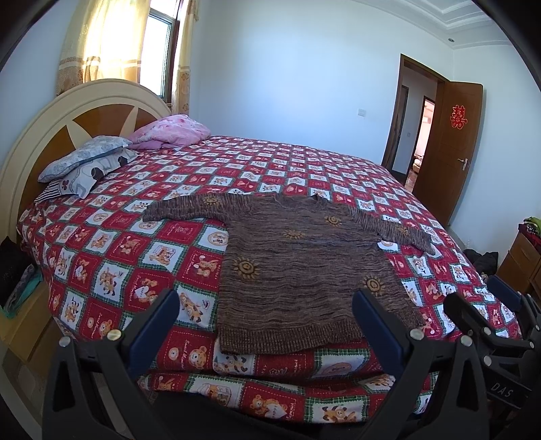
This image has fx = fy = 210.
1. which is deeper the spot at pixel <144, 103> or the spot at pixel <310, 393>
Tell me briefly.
The spot at pixel <144, 103> is further.
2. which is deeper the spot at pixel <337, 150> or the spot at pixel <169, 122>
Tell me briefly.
The spot at pixel <337, 150> is further.
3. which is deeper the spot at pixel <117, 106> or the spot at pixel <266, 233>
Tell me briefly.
The spot at pixel <117, 106> is further.
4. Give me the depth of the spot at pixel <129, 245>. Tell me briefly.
Maybe 15.2 inches.
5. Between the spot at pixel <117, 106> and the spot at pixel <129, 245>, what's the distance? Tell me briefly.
Just about 47.3 inches.
